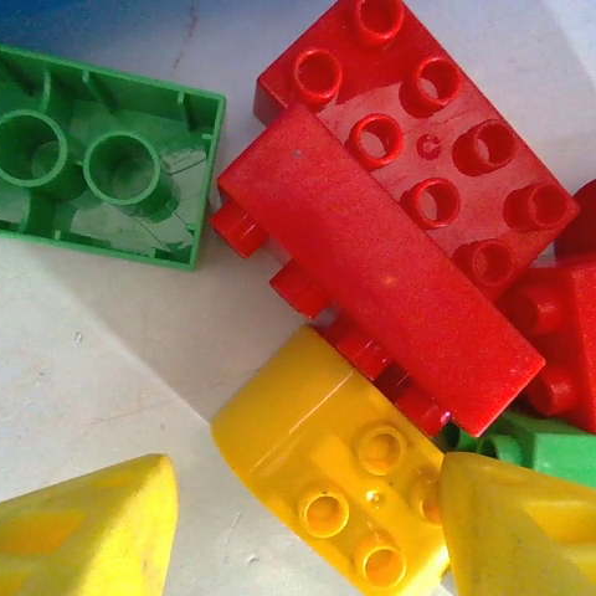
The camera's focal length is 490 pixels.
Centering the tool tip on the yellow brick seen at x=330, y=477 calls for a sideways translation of 0.4 centimetres right.
